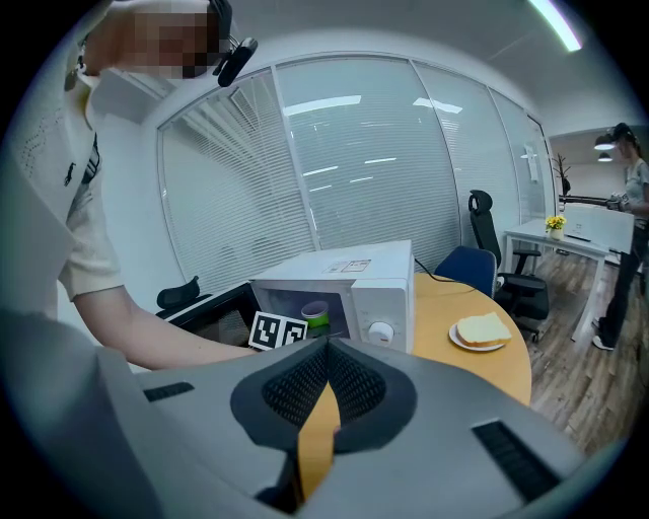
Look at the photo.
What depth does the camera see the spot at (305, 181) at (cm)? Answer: ~88.9 centimetres.
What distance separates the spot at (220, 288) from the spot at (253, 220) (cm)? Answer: ~60.1 centimetres.
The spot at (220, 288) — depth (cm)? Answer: ~104.0 centimetres.
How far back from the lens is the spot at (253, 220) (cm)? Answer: ~93.8 centimetres.
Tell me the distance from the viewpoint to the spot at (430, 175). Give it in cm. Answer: ~89.8 centimetres.
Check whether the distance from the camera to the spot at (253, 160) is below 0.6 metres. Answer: No.
